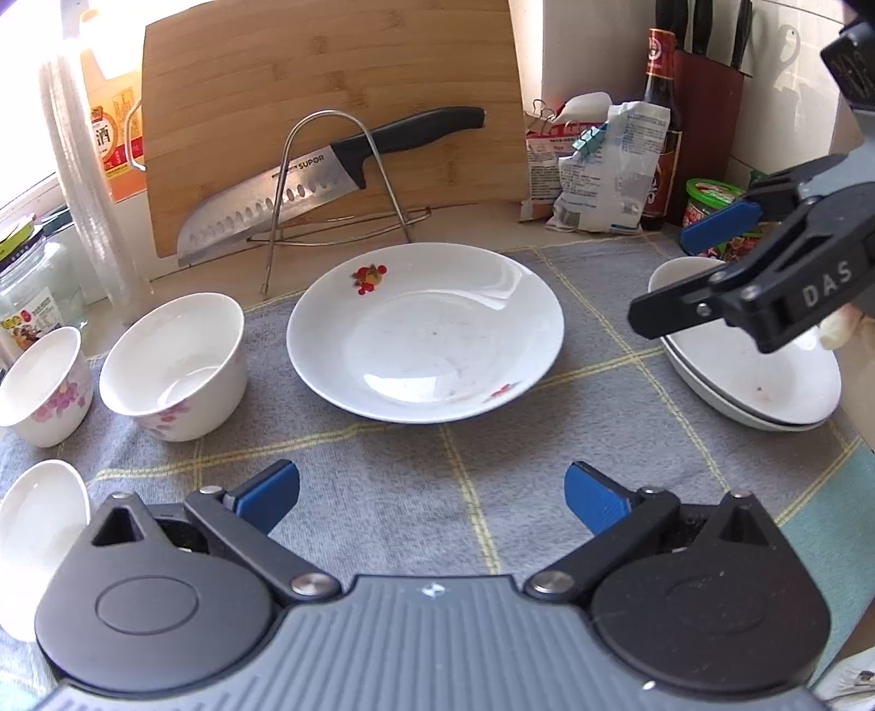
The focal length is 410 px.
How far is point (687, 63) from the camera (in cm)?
29.5
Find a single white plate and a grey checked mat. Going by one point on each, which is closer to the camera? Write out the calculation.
Single white plate: pixel (427, 334), depth ≈ 28.3 cm
Grey checked mat: pixel (416, 493), depth ≈ 20.2 cm
Compare the depths: 20.2 < 28.3
Closer to the camera: grey checked mat
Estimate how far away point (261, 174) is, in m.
0.293
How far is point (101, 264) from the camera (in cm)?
28.5
